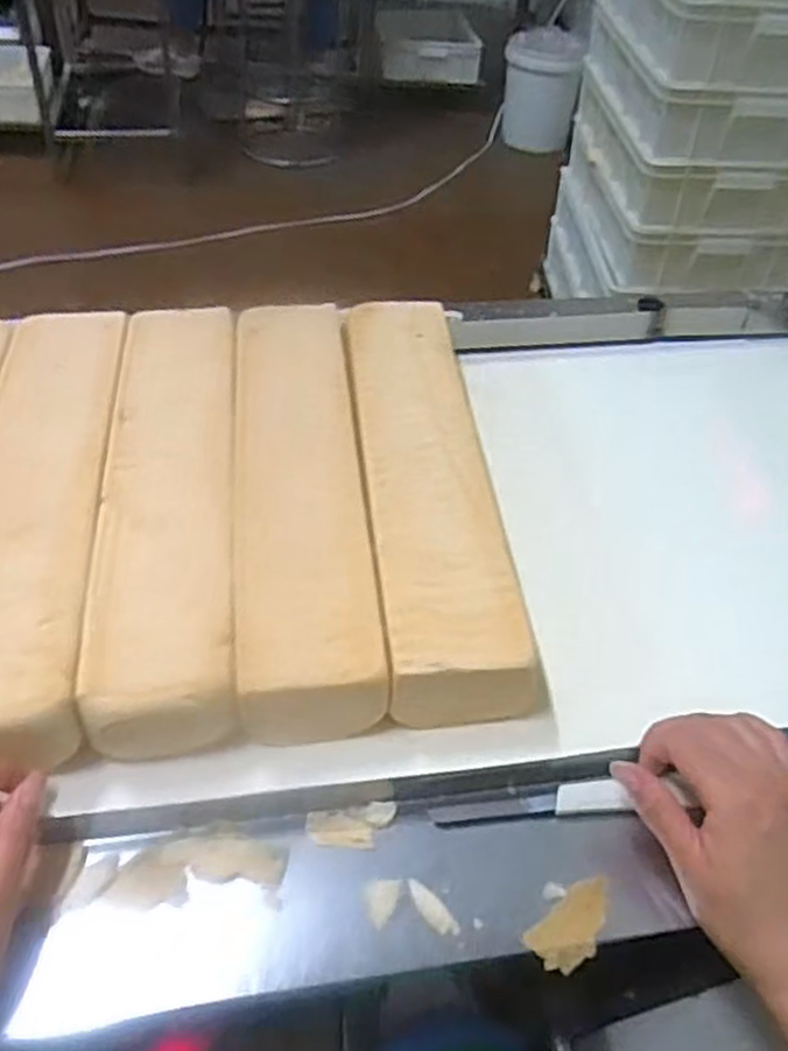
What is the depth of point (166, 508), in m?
0.527
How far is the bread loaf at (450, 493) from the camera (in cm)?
57.8
